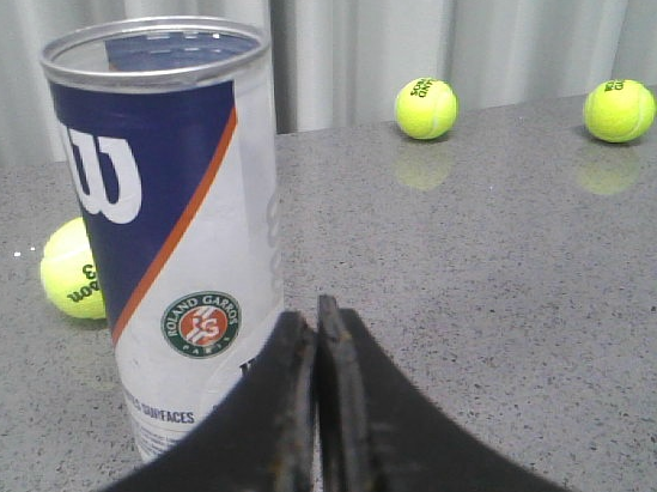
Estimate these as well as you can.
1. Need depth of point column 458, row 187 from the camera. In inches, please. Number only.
21.7
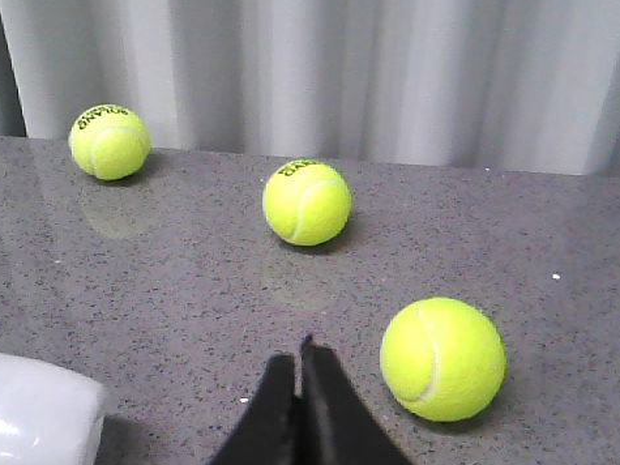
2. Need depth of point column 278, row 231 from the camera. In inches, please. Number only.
19.2
